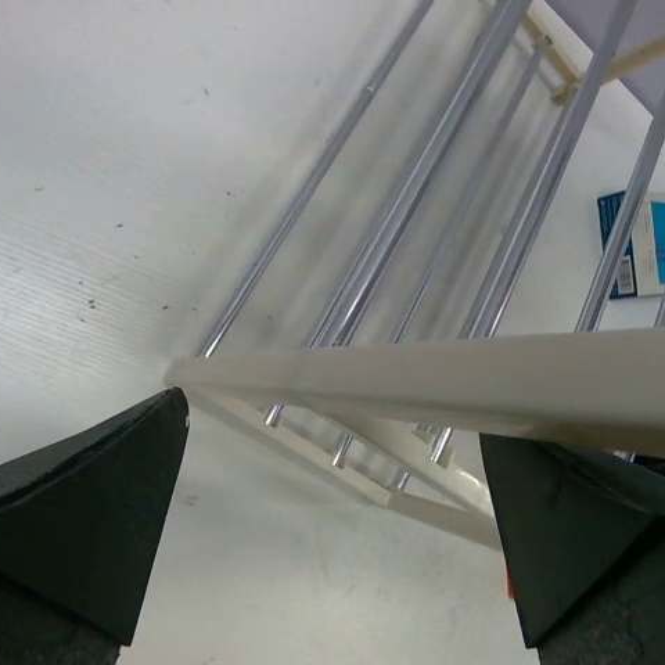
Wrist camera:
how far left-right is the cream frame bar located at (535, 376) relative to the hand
Right by 3.8 cm
